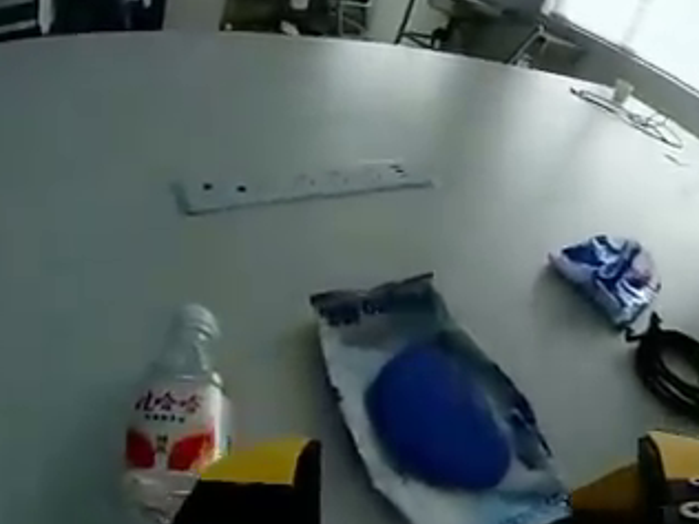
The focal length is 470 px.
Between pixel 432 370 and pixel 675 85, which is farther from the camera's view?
pixel 675 85

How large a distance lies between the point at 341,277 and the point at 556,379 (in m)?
0.190

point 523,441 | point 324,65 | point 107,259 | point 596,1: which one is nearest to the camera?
point 523,441

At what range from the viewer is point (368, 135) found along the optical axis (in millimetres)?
610

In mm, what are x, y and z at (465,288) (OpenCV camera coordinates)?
(102, 24, 402)

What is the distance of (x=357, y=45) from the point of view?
3.261ft

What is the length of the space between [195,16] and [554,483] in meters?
3.192

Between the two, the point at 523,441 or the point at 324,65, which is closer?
the point at 523,441

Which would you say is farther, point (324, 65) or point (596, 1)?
point (596, 1)

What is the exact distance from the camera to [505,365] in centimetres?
33.6

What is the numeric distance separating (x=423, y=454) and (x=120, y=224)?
30.0 centimetres

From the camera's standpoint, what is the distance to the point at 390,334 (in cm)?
32.7

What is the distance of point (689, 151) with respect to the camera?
1177 millimetres

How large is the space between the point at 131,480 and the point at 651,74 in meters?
2.666

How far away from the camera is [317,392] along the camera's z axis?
11.44 inches

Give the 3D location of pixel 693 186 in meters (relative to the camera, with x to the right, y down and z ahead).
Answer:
(0.794, -0.175, 0.863)

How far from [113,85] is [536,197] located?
619 mm

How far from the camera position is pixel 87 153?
43.4 centimetres

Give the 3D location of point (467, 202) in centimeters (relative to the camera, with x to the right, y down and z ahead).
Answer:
(13.6, -7.0, 52.6)

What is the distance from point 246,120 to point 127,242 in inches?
10.59

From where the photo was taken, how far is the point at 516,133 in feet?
2.545

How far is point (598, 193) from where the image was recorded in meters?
0.652

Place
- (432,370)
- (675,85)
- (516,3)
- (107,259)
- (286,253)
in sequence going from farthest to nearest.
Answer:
(516,3), (675,85), (286,253), (107,259), (432,370)
